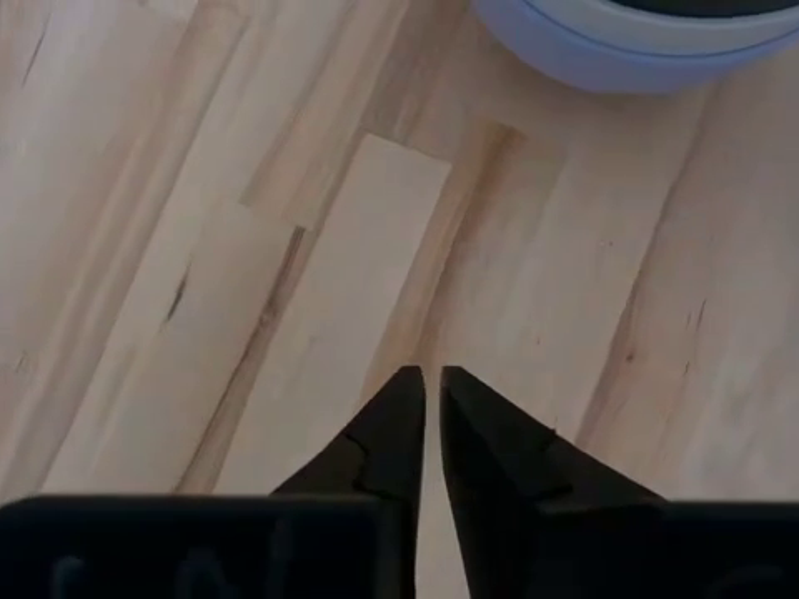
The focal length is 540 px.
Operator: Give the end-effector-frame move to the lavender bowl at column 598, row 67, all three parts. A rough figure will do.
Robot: Right by 6 cm, up by 7 cm, forward by 10 cm
